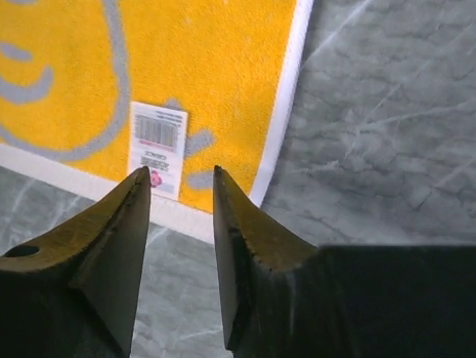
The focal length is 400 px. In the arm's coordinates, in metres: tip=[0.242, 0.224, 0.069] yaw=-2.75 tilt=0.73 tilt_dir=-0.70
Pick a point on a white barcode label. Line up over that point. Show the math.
White barcode label: pixel (158, 141)
Spot straight below the gripper: (222, 145)
Error right in the picture ≈ -0.034 m
Error up in the picture ≈ -0.001 m
Picture right, in the arm's axes = (cos(yaw), sin(yaw)) = (cos(-2.75), sin(-2.75)) = (-0.924, -0.382)
Picture up, in the arm's axes = (-sin(yaw), cos(yaw)) = (0.382, -0.924)
Move = error right · picture right + error up · picture up = -0.034 · (-0.924, -0.382) + (-0.001) · (0.382, -0.924) = (0.031, 0.014) m
Goal = tip + move = (0.242, 0.224) + (0.031, 0.014) = (0.273, 0.238) m
Distance to move = √(0.031² + 0.014²) = 0.034 m
Lined up already (within 0.02 m)? 0.034 ≥ 0.02, so no
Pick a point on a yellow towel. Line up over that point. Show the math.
Yellow towel: pixel (59, 3)
Spot straight below the gripper: (222, 145)
Error right in the picture ≈ -0.086 m
Error up in the picture ≈ 0.067 m
Picture right, in the arm's axes = (cos(yaw), sin(yaw)) = (cos(-2.75), sin(-2.75)) = (-0.924, -0.382)
Picture up, in the arm's axes = (-sin(yaw), cos(yaw)) = (0.382, -0.924)
Move = error right · picture right + error up · picture up = -0.086 · (-0.924, -0.382) + 0.067 · (0.382, -0.924) = (0.105, -0.029) m
Goal = tip + move = (0.242, 0.224) + (0.105, -0.029) = (0.347, 0.195) m
Distance to move = √(0.105² + (-0.029)²) = 0.109 m
Lined up already (within 0.02 m)? 0.109 ≥ 0.02, so no
